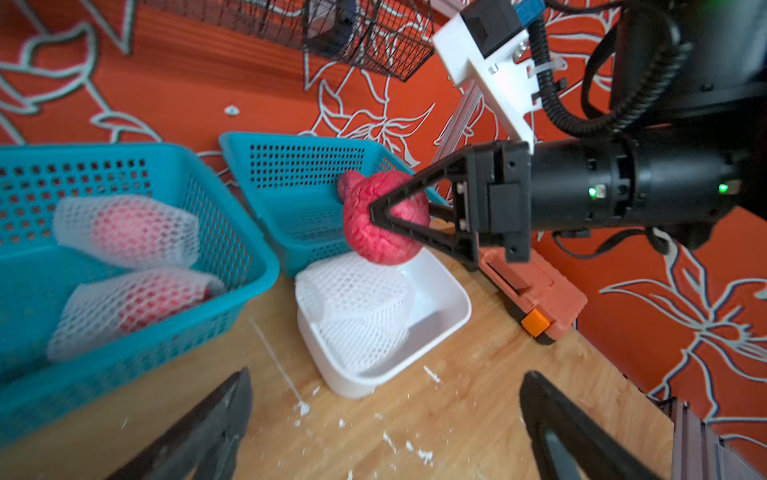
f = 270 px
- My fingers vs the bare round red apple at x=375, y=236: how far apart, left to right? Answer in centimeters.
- 1.0 centimetres left
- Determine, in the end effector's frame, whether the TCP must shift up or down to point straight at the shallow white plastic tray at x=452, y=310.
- down
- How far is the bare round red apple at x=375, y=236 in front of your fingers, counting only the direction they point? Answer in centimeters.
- about 12.2 centimetres
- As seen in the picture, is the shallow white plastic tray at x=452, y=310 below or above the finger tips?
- above
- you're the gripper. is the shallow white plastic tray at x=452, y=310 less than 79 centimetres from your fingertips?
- yep
